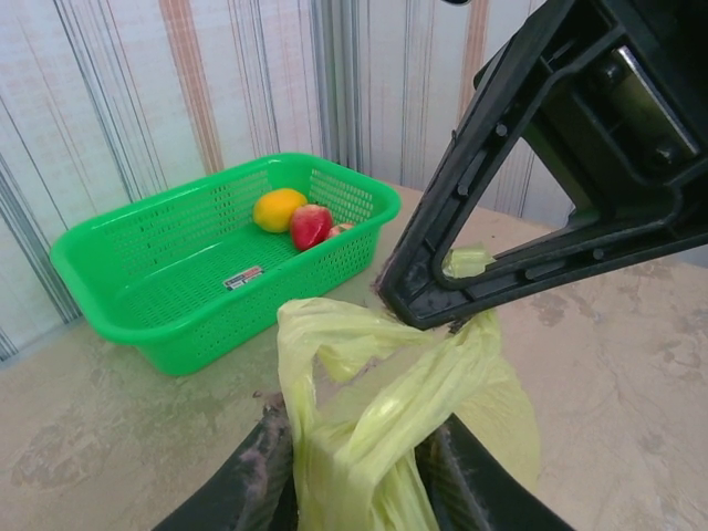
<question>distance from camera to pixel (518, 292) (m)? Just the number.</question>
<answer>0.103</answer>
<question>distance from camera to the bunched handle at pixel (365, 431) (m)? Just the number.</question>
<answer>0.084</answer>
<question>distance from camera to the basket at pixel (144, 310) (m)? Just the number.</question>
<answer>0.534</answer>
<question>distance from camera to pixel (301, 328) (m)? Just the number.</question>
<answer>0.096</answer>
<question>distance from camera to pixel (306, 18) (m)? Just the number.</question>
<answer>0.725</answer>
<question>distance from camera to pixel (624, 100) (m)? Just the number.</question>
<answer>0.098</answer>
